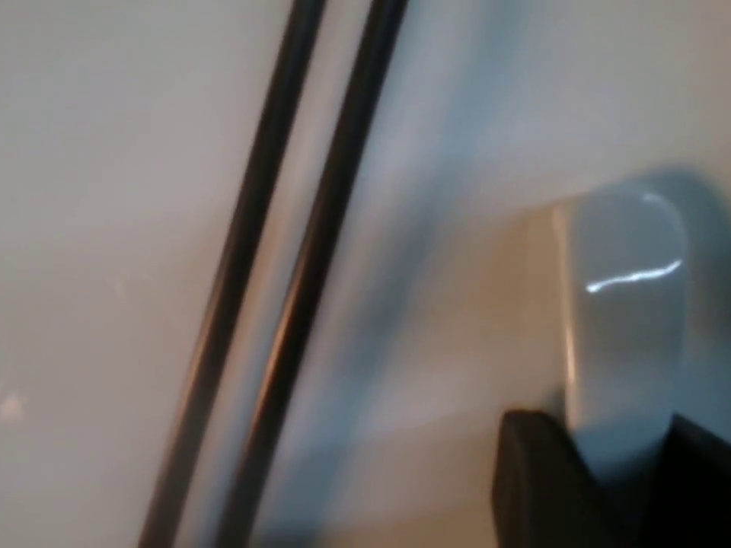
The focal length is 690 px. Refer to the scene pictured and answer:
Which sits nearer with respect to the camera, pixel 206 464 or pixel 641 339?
pixel 641 339

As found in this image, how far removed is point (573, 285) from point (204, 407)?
6.5cm

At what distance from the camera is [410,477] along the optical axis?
0.392 feet

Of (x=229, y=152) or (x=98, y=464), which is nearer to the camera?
(x=229, y=152)

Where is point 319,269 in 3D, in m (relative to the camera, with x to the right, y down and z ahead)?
(-0.007, -0.001, 0.109)

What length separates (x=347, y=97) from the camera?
0.333ft

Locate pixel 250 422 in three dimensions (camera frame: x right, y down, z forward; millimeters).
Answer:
(-20, 26, 119)

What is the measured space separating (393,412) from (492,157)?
0.045 metres

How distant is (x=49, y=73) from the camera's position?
0.106 metres

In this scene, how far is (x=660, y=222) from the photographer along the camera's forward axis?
10.2 centimetres

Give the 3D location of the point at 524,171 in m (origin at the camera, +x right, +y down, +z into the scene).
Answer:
(0.023, -0.015, 0.102)

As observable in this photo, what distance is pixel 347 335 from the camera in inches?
4.47

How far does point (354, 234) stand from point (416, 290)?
13 mm

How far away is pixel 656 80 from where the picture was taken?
0.315 ft

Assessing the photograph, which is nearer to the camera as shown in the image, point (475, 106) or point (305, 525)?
point (475, 106)

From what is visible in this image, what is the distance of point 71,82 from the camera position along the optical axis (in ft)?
0.347

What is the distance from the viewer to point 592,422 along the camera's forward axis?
10.5cm

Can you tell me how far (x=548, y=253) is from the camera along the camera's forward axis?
4.14 inches

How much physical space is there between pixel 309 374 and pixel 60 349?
4.5 cm

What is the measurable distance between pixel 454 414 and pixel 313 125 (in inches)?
2.05
